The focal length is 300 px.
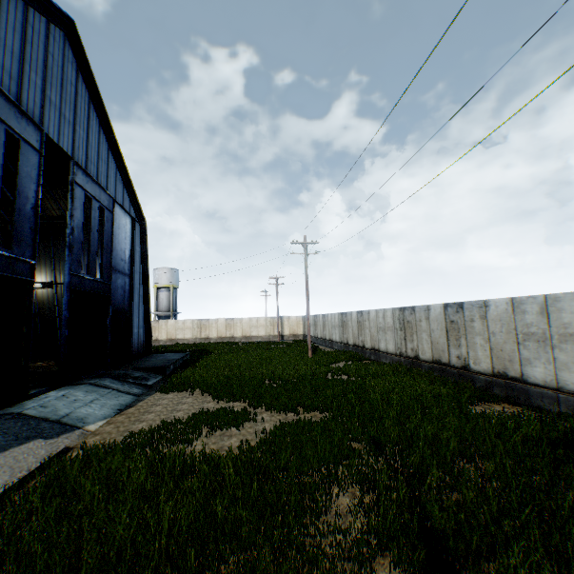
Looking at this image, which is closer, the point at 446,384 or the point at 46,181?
the point at 446,384

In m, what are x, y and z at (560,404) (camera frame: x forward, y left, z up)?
(9.39, -8.18, -3.50)

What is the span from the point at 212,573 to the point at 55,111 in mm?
17365

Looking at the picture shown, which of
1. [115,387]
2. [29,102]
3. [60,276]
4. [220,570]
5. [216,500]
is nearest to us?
[220,570]

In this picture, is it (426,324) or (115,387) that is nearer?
(115,387)

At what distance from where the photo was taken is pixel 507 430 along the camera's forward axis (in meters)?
7.78

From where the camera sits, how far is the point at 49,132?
12632mm

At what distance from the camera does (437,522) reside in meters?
4.34

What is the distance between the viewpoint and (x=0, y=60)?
32.9 feet

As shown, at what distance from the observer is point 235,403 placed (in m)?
12.3

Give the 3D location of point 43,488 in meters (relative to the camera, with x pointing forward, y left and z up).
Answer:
(5.42, 4.39, -3.62)

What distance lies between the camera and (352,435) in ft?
26.5

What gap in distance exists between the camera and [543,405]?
9.91 meters

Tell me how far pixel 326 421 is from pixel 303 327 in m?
38.0

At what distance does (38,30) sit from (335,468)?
18.9 metres

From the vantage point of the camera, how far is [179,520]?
4.25 meters

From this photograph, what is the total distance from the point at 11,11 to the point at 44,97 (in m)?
2.68

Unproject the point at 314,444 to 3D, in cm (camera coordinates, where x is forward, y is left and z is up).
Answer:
(767, -68, -391)

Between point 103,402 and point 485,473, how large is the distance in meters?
12.6

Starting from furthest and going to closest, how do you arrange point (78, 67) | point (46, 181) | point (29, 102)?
point (46, 181), point (78, 67), point (29, 102)

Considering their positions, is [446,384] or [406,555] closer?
[406,555]

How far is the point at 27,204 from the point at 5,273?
290 centimetres

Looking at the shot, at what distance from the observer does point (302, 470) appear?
6399mm
